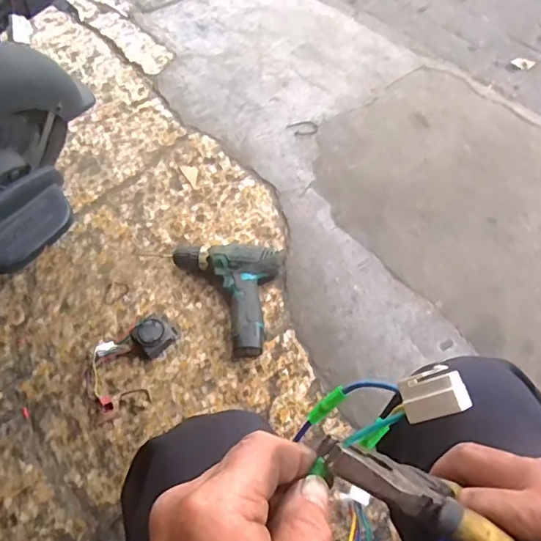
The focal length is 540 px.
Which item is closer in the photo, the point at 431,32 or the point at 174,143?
the point at 174,143

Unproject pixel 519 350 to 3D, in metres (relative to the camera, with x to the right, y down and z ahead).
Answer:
(0.408, 0.130, 0.878)

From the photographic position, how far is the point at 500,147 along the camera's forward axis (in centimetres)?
120.3

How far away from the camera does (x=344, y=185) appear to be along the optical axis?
1059mm

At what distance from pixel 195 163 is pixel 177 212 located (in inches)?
4.77

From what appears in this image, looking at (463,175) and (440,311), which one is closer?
(440,311)

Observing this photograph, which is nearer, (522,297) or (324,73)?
(522,297)

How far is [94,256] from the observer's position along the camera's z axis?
3.184ft

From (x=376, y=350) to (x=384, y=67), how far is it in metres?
0.789

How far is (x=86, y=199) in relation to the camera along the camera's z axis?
1.035 m

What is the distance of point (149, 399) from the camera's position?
33.25 inches

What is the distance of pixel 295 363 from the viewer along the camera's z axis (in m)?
0.866

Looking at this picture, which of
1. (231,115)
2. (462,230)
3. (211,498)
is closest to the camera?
(211,498)

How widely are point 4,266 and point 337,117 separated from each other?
0.734 m

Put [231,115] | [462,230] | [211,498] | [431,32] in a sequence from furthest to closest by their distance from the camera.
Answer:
[431,32] > [231,115] > [462,230] > [211,498]

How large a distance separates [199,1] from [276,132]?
0.492 m

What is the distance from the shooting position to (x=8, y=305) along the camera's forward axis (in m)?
0.925

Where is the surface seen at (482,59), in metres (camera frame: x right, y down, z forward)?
(0.561, -0.557, 1.415)

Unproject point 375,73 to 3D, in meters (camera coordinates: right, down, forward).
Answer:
(0.257, -0.481, 1.310)

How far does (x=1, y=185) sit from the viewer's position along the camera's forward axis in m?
0.807

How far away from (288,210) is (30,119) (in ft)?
1.540

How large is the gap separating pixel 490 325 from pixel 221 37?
90.5 centimetres

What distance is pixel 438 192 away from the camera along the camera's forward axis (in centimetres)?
107.7
